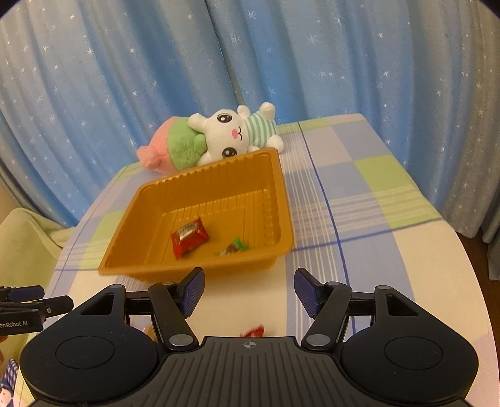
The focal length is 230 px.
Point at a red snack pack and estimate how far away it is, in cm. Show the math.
Pixel: (189, 239)
Opposite edges: (181, 227), (194, 249)
Span in pixels = √((194 - 181)² + (249 - 227)²) = 26 px
Physical span ≈ 3.9 cm
Depth = focal length × physical span / span in pixels = 230 × 3.9 / 26 = 34.5 cm
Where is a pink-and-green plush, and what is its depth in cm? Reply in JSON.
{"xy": [175, 146], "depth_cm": 45.6}
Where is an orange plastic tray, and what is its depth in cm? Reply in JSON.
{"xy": [131, 244], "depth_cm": 35.0}
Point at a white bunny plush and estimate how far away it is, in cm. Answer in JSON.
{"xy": [234, 133], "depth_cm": 45.2}
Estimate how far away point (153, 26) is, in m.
0.49
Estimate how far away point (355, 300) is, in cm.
8.3
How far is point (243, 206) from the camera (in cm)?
39.2
